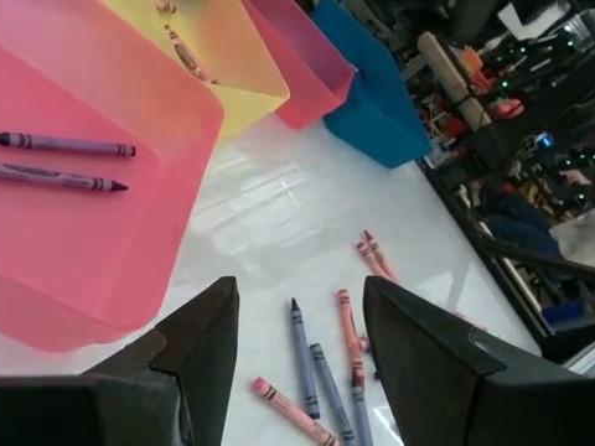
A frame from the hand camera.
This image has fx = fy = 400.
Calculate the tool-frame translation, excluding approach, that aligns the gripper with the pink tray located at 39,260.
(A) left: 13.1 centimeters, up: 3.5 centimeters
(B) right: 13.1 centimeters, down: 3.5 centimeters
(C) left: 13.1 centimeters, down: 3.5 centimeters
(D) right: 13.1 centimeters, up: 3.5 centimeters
C
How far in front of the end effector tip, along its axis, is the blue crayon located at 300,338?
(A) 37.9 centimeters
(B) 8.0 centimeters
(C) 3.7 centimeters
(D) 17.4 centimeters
D
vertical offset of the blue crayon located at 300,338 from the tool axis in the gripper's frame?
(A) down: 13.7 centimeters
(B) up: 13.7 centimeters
A
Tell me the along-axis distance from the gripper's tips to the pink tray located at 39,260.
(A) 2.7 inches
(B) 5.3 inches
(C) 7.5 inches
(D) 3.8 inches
D
